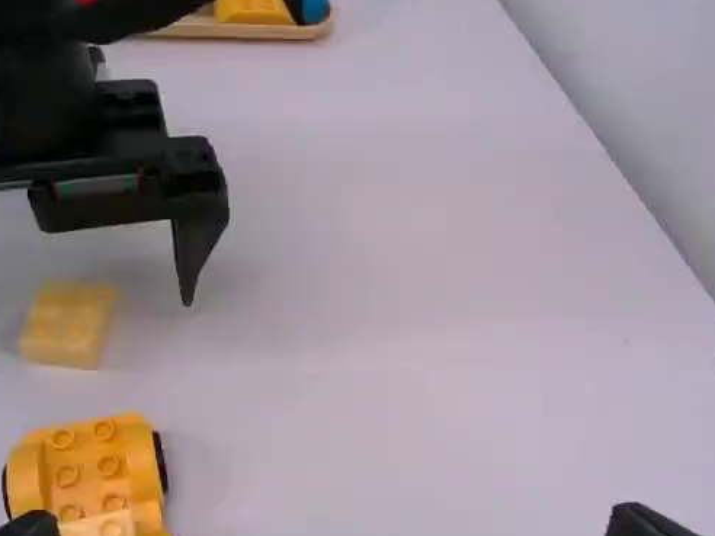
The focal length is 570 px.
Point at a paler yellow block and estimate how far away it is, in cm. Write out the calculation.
Location: (66, 327)
Opposite edges: (30, 312), (106, 332)
Apparent span = √((106 − 30)² + (332 − 312)²) = 79 px
Physical span ≈ 3.5 cm
Distance from the camera = focal length × physical span ÷ apparent span = 570 × 3.5 ÷ 79 = 25.3 cm
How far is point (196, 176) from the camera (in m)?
0.221
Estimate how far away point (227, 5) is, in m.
0.436
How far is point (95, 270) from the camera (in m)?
0.309
